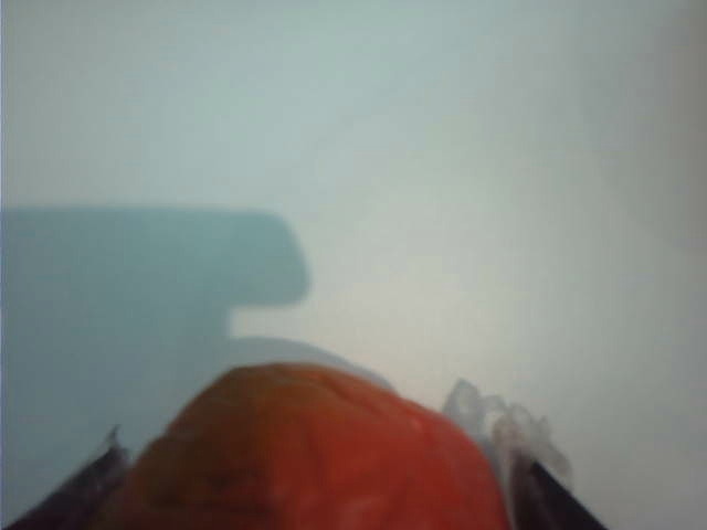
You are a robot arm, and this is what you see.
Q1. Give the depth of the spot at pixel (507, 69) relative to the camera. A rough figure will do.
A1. About 5 in from the camera.

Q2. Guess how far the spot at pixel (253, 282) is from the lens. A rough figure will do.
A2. About 5 in from the camera.

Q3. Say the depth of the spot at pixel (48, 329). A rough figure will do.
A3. That's 5 in.

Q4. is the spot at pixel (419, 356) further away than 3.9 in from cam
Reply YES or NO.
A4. YES.

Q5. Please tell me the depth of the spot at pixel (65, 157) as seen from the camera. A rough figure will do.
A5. Looks like 5 in.

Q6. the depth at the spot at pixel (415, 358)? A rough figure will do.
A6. Roughly 5 in from the viewpoint.

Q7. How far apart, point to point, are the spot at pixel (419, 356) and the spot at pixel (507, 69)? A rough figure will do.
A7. Around 3 in.

